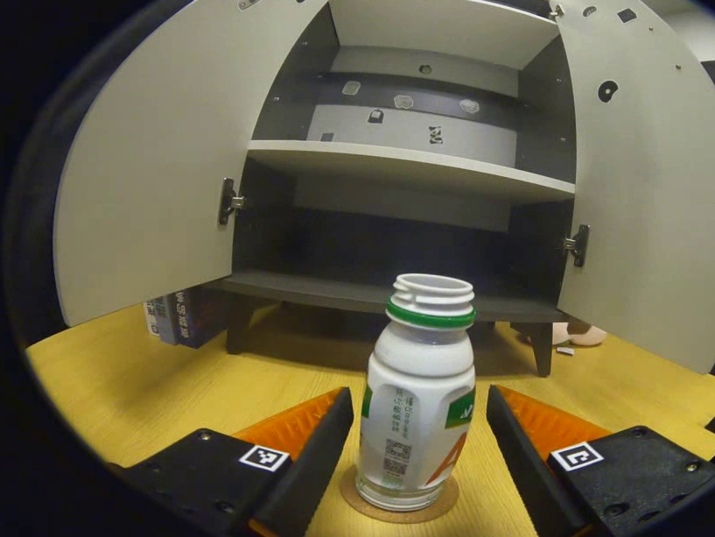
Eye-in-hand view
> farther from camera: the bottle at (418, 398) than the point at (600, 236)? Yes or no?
No.
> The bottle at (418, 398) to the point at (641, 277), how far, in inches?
10.6 in.
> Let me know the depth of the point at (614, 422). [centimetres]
18.3 cm.
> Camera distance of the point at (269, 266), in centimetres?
46.4 cm.
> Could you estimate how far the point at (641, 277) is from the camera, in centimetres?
16.9 cm.
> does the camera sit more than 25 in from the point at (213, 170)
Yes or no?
No.
